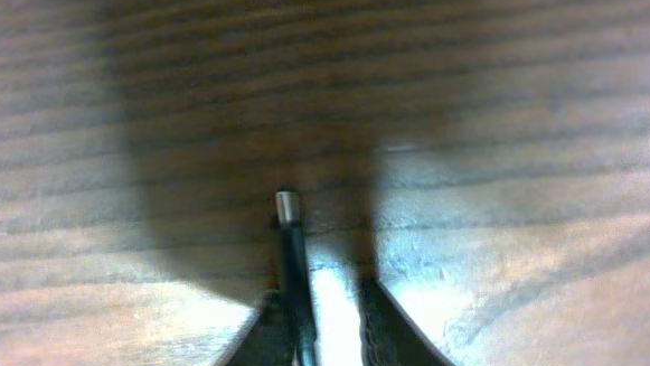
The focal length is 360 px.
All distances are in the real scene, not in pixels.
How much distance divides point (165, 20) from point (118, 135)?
0.98 inches

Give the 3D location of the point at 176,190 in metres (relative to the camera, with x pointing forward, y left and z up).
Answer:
(0.078, 0.032, -0.002)

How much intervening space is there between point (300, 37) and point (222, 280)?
0.197ft

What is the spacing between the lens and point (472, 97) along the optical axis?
0.072 m

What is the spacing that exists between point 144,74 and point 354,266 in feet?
0.205

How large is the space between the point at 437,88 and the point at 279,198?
0.040 meters

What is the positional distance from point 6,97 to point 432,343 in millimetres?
117

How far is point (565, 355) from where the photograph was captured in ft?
0.359

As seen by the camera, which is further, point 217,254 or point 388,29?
point 217,254

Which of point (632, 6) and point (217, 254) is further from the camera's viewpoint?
point (217, 254)

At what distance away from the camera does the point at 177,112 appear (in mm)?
70

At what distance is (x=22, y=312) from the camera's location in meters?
0.091

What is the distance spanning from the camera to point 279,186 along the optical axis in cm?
7.9

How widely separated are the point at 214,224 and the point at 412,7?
6.0 centimetres

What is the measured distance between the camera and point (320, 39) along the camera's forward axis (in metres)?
0.066

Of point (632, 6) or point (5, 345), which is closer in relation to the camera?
point (632, 6)

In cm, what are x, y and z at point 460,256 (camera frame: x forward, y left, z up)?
(9.0, -3.3, -1.8)

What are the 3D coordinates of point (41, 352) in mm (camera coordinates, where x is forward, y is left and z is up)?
(98, 80, -48)

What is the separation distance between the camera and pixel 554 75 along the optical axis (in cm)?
7.0

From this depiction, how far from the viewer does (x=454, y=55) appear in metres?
0.068

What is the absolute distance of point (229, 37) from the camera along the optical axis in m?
0.065
